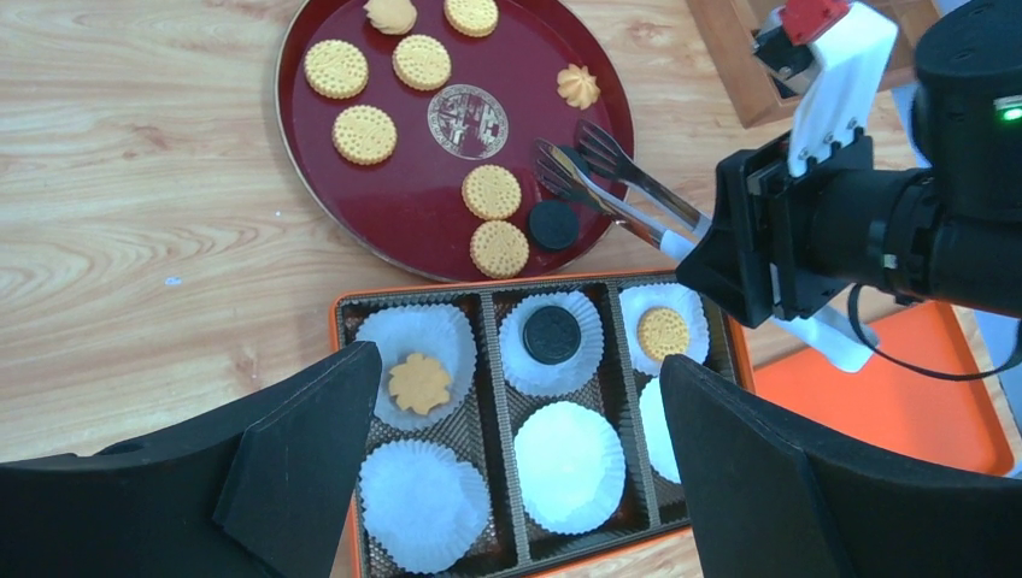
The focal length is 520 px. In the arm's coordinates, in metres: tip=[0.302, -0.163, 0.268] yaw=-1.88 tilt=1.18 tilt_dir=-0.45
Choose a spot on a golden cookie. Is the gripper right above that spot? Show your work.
Golden cookie: pixel (335, 60)
Where the gripper would land: (412, 409)
Offset right in the picture ≈ -0.082 m
Offset up in the picture ≈ 0.264 m
Picture right, in the arm's axes = (cos(yaw), sin(yaw)) = (cos(-1.88), sin(-1.88)) = (-0.304, -0.953)
Picture up, in the arm's axes = (-sin(yaw), cos(yaw)) = (0.953, -0.304)
Move = offset right * picture right + offset up * picture up = -0.082 * (-0.304, -0.953) + 0.264 * (0.953, -0.304) = (0.277, -0.002) m
Target = tip + move = (0.302, -0.163) + (0.277, -0.002) = (0.579, -0.165) m
Length of the move = sqrt(0.277^2 + (-0.002)^2) = 0.277 m
Lined up (within 0.02 m)? 0.277 >= 0.02, so no
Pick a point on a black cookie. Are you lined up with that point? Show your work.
Black cookie: pixel (551, 331)
Where the gripper would land: (412, 409)
Offset right in the picture ≈ 0.105 m
Offset up in the picture ≈ 0.065 m
Picture right, in the arm's axes = (cos(yaw), sin(yaw)) = (cos(-1.88), sin(-1.88)) = (-0.304, -0.953)
Picture up, in the arm's axes = (-sin(yaw), cos(yaw)) = (0.953, -0.304)
Move = offset right * picture right + offset up * picture up = 0.105 * (-0.304, -0.953) + 0.065 * (0.953, -0.304) = (0.030, -0.120) m
Target = tip + move = (0.302, -0.163) + (0.030, -0.120) = (0.332, -0.283) m
Length of the move = sqrt(0.030^2 + (-0.120)^2) = 0.124 m
Lined up (within 0.02 m)? 0.124 >= 0.02, so no
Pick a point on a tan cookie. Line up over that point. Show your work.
Tan cookie: pixel (498, 249)
Where the gripper would land: (412, 409)
Offset right in the picture ≈ 0.059 m
Offset up in the picture ≈ 0.128 m
Picture right, in the arm's axes = (cos(yaw), sin(yaw)) = (cos(-1.88), sin(-1.88)) = (-0.304, -0.953)
Picture up, in the arm's axes = (-sin(yaw), cos(yaw)) = (0.953, -0.304)
Move = offset right * picture right + offset up * picture up = 0.059 * (-0.304, -0.953) + 0.128 * (0.953, -0.304) = (0.104, -0.095) m
Target = tip + move = (0.302, -0.163) + (0.104, -0.095) = (0.406, -0.258) m
Length of the move = sqrt(0.104^2 + (-0.095)^2) = 0.141 m
Lined up before the move (within 0.02 m)? 0.141 >= 0.02, so no
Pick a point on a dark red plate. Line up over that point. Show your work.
Dark red plate: pixel (470, 125)
Where the gripper would land: (412, 409)
Offset right in the picture ≈ 0.031 m
Offset up in the picture ≈ 0.239 m
Picture right, in the arm's axes = (cos(yaw), sin(yaw)) = (cos(-1.88), sin(-1.88)) = (-0.304, -0.953)
Picture up, in the arm's axes = (-sin(yaw), cos(yaw)) = (0.953, -0.304)
Move = offset right * picture right + offset up * picture up = 0.031 * (-0.304, -0.953) + 0.239 * (0.953, -0.304) = (0.218, -0.102) m
Target = tip + move = (0.302, -0.163) + (0.218, -0.102) = (0.520, -0.265) m
Length of the move = sqrt(0.218^2 + (-0.102)^2) = 0.241 m
Lined up before the move (within 0.02 m)? 0.241 >= 0.02, so no
